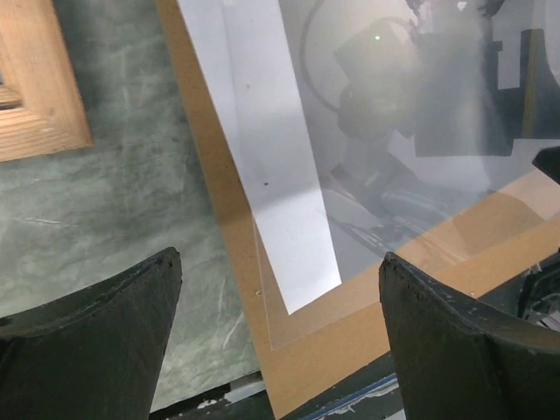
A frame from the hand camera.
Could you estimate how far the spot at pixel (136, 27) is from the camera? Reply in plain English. The estimated depth of the spot at pixel (136, 27) from the camera is 13.1 centimeters.
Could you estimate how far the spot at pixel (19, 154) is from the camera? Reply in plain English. The estimated depth of the spot at pixel (19, 154) from the camera is 11.8 centimeters.
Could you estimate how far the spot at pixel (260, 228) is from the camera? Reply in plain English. The estimated depth of the spot at pixel (260, 228) from the camera is 18.8 centimeters.
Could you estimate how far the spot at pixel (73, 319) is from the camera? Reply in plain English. The estimated depth of the spot at pixel (73, 319) from the camera is 8.0 centimeters.
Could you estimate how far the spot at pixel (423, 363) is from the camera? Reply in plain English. The estimated depth of the spot at pixel (423, 363) from the camera is 9.6 centimeters.
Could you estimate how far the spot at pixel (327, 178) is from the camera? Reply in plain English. The estimated depth of the spot at pixel (327, 178) from the camera is 19.3 centimeters.
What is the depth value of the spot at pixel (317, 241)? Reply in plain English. The distance from the camera to the spot at pixel (317, 241) is 20.8 centimeters.
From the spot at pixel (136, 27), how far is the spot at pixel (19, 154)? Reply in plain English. The distance separating the spot at pixel (136, 27) and the spot at pixel (19, 154) is roughly 5.6 centimeters.
